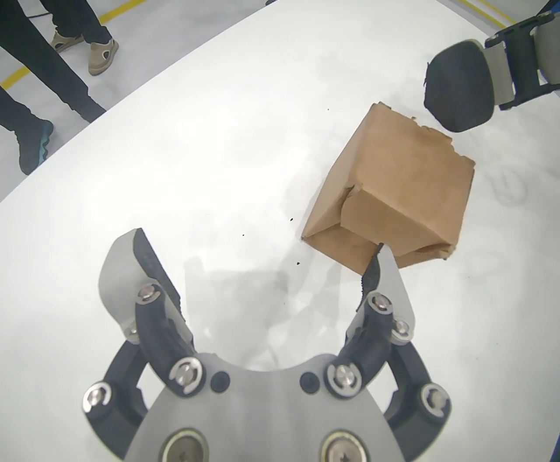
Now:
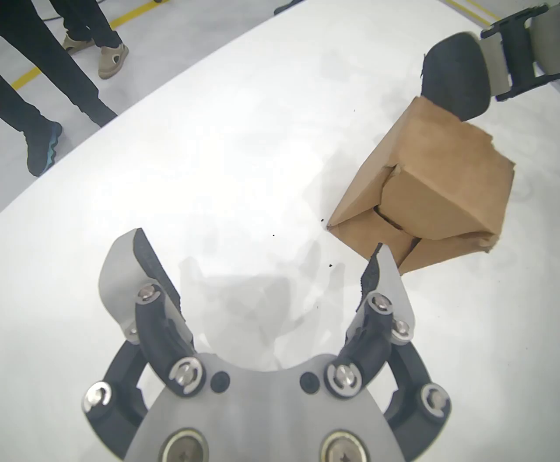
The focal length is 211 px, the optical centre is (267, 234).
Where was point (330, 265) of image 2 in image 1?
[312, 265]
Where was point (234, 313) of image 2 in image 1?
[220, 314]
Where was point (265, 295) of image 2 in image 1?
[250, 295]
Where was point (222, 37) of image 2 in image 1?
[213, 30]
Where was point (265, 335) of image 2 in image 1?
[250, 334]
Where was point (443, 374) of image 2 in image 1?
hidden
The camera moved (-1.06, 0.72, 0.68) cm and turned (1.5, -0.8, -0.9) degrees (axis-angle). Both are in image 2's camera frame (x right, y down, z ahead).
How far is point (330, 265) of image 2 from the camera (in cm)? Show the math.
Same point in image 1: (312, 265)
Lens distortion: small
Without the rotation = (312, 265) rotated by (-1.5, 0.8, 0.9) degrees = (315, 272)
Disparity in x = 315 - 330 = -15 px
Pixels from centre = 315 - 267 = 48 px
Depth = (focal length × move right - pixels from centre × move ahead) / disparity = (211 × (-1.06) - 48 × 0.68) / (-15) = (-223.66 - 32.64) / (-15) = -256.3 / (-15) = 17.1 cm
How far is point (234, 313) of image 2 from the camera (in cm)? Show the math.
Same point in image 1: (220, 314)
Lens distortion: small
Without the rotation = (220, 314) rotated by (-1.5, 0.8, 0.9) degrees = (221, 319)
Disparity in x = 221 - 234 = -13 px
Pixels from centre = 221 - 267 = -46 px
Depth = (focal length × move right - pixels from centre × move ahead) / disparity = (211 × (-1.06) - (-46) × 0.68) / (-13) = (-223.66 - (-31.28)) / (-13) = -192.38 / (-13) = 14.8 cm
